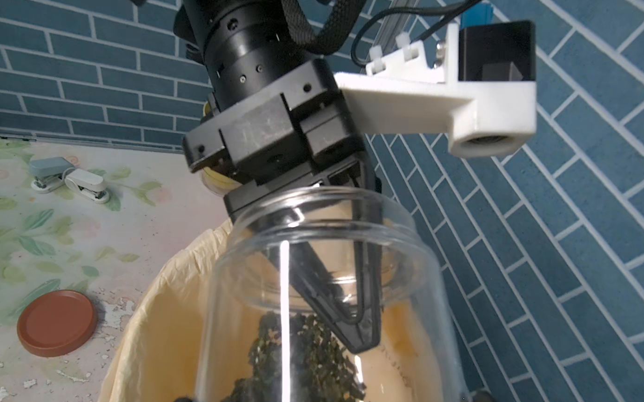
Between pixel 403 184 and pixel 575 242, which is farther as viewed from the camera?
pixel 403 184

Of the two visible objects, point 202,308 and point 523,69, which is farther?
point 202,308

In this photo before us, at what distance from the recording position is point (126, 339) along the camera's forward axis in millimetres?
191

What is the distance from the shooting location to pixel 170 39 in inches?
23.11

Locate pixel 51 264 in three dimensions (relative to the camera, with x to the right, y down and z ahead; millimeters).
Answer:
(-404, 89, 465)

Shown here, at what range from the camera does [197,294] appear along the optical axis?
0.238 metres

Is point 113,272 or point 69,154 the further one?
point 69,154

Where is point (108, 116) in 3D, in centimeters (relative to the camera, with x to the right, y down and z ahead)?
(-42.9, -15.6, 64.9)

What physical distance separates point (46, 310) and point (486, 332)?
0.637 meters

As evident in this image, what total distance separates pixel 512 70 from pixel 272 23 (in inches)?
4.11

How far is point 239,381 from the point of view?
0.072 meters

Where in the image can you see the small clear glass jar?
[249,306]

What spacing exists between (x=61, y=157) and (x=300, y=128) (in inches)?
23.93

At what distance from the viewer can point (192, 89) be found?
662 mm

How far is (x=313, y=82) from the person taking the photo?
0.114 meters

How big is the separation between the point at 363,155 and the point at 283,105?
3.8cm

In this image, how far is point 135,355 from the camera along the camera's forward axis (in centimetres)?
18.6

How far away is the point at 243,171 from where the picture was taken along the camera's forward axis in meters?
0.122
